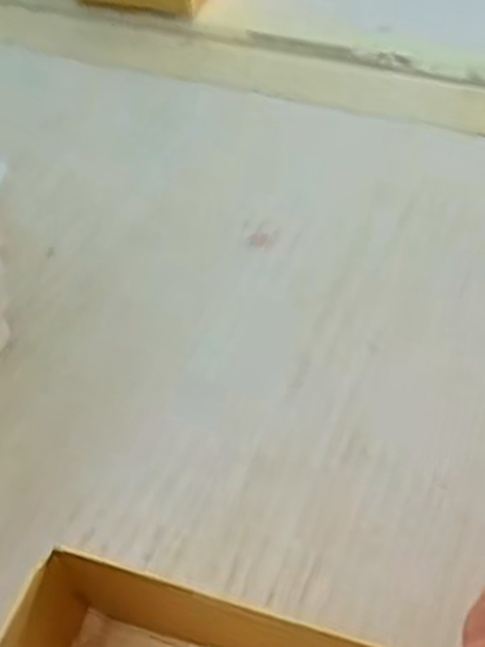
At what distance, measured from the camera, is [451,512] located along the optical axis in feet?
0.74

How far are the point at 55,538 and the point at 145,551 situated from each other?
0.076 feet

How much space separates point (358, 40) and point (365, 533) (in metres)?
0.19

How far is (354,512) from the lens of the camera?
0.23m

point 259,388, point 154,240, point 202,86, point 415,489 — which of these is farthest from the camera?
point 202,86

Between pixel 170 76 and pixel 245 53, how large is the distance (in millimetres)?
29

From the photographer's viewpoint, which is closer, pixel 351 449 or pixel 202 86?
pixel 351 449

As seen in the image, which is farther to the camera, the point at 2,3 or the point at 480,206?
the point at 2,3

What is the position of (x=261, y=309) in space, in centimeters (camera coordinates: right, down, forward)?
(0.6, -0.4, 27.5)

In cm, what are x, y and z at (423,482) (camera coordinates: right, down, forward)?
(4.4, 3.9, 23.4)

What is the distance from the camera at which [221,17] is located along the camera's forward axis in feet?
1.17

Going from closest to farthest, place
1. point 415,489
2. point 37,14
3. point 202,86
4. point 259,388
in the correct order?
point 415,489 < point 259,388 < point 202,86 < point 37,14

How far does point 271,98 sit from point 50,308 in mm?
109

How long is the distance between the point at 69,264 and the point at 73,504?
8.2 cm

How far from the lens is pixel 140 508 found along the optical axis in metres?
0.24

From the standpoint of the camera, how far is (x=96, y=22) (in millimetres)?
368

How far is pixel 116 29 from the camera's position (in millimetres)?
365

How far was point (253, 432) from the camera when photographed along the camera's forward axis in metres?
0.25

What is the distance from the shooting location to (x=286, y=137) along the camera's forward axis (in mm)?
315

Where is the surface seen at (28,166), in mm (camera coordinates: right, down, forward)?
(-70, -52, 318)

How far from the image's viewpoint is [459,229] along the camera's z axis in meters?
0.28

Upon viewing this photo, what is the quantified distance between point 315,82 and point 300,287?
0.09 m

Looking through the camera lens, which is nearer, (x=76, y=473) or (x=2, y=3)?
(x=76, y=473)
